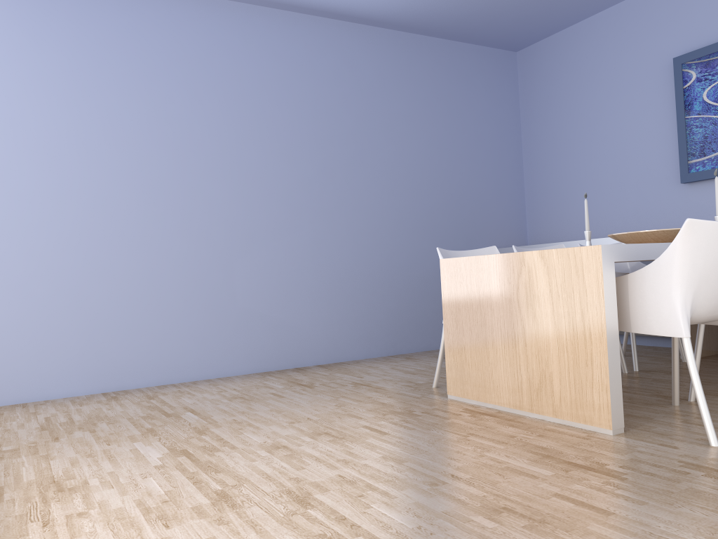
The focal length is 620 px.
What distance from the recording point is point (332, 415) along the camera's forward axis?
2955 mm

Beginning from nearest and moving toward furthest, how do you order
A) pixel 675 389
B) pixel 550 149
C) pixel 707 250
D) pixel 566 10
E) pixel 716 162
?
1. pixel 707 250
2. pixel 675 389
3. pixel 716 162
4. pixel 566 10
5. pixel 550 149

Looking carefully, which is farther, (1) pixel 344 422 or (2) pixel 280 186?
(2) pixel 280 186

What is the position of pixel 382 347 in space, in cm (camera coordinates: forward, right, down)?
(502, 19, 63)

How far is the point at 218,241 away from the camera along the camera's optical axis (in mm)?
4385

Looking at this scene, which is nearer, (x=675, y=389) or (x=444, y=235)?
(x=675, y=389)

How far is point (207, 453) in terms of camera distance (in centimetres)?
239

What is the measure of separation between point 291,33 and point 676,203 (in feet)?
10.3

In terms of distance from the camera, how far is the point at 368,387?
11.9 feet

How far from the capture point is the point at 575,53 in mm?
5294

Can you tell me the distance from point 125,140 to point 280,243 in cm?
127

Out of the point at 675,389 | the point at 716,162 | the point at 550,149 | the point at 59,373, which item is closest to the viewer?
the point at 675,389

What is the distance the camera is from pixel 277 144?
15.2 ft

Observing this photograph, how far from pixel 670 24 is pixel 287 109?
2.88 m

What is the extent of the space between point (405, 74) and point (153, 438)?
3.72m

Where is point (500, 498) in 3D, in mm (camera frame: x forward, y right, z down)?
(1753, 400, 645)

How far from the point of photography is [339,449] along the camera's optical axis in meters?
2.35

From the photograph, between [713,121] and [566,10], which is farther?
[566,10]

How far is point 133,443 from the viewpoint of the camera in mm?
2620

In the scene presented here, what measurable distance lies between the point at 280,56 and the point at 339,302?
6.29 feet

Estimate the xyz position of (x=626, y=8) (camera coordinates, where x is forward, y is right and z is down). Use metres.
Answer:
(4.85, 2.09, -2.03)

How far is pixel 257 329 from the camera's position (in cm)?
450

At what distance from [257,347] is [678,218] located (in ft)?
10.5
